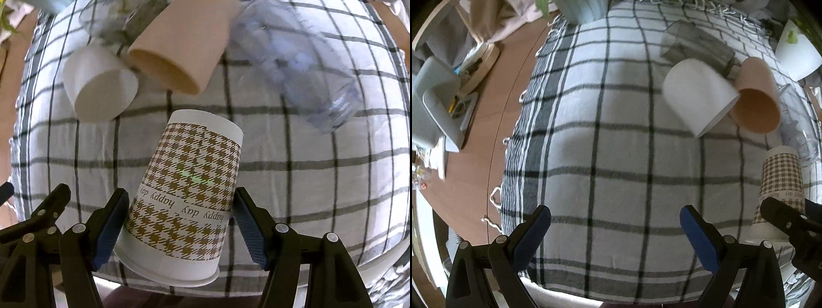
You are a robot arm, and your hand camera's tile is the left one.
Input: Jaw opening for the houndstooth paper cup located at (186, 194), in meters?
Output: 0.05 meters
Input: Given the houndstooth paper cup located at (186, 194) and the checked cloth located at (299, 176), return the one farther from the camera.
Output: The checked cloth
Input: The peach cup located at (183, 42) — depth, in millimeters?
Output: 122 millimeters
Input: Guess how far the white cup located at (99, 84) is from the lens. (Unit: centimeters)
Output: 15 centimeters
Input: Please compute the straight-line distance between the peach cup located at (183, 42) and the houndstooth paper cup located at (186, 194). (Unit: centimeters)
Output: 10 centimeters
